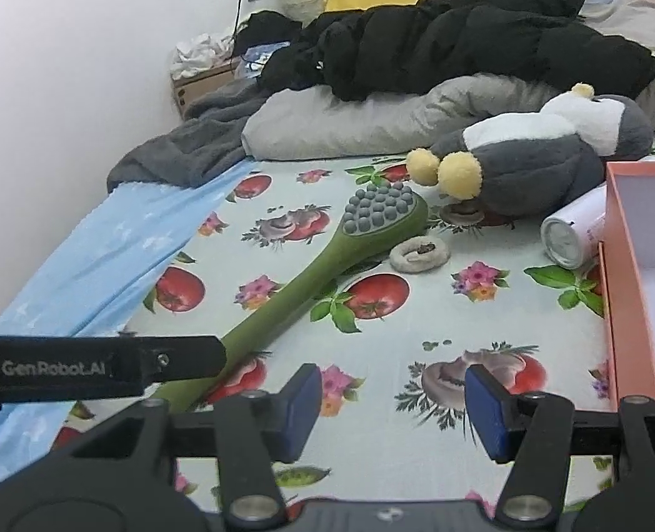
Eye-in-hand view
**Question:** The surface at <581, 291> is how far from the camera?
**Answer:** approximately 405 mm

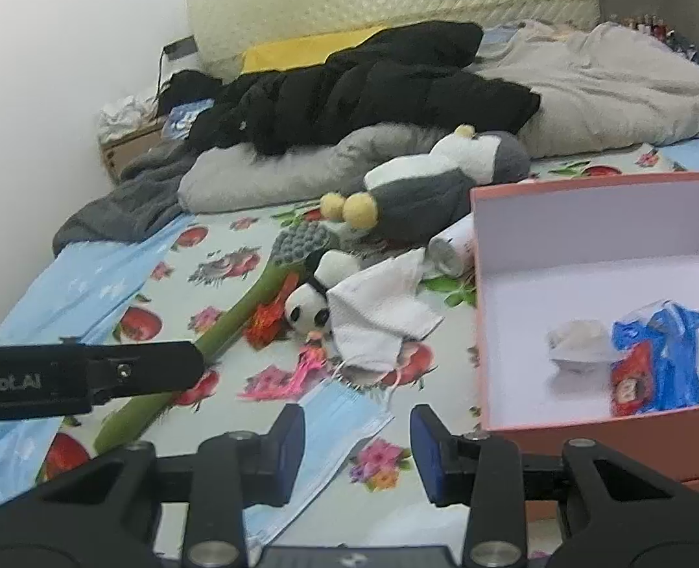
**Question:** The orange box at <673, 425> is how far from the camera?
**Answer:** approximately 240 mm

